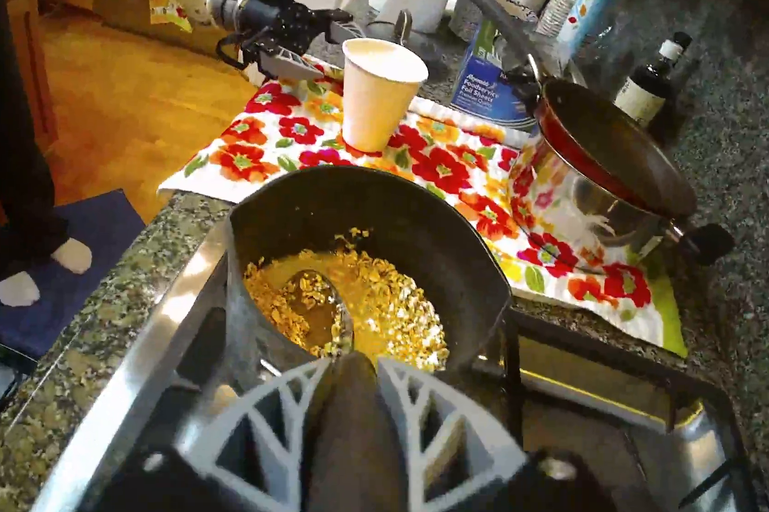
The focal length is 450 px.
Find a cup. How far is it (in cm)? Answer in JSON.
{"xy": [383, 97], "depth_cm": 46.7}
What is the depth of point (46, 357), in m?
0.282
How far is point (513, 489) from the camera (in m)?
0.070
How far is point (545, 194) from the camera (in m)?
0.461
